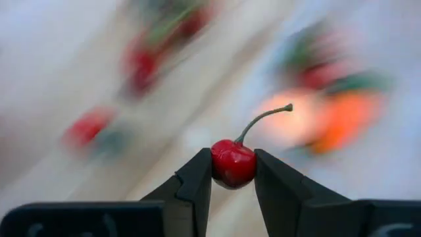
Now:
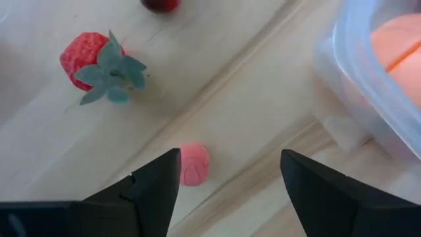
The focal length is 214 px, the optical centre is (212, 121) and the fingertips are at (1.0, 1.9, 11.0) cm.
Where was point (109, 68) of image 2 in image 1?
[105, 134]
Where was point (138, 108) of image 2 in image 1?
[124, 162]
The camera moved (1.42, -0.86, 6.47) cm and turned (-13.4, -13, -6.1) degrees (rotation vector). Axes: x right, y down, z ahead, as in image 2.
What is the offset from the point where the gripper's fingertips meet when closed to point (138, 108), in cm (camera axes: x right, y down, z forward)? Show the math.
Same point in image 1: (124, 162)
Lens distortion: small
Corrected for the turn = (124, 162) rotated by (13.4, 13, 6.1) degrees = (177, 104)
Parallax in x = 177 - 138 = 39 px
Pixels from centre = 177 - 212 = -35 px
Depth = (focal length * move right - pixels from centre * move ahead) / parallax = (214 * 1.42 - (-35) * 6.47) / 39 = (303.88 - (-226.45)) / 39 = 530.33 / 39 = 13.6 cm
Right of the camera = (x - centre x) * depth / focal length = (138 - 212) * 13.6 / 214 = -4.7 cm
Down from the camera = (y - centre y) * depth / focal length = (108 - 121) * 13.6 / 214 = -0.8 cm
From the fingertips = (right, down, depth) - fingertips = (-4.7, -0.8, 13.6) - (1.0, 1.9, 11.0) = (-5.7, -2.7, 2.6) cm
Between the fingers? no
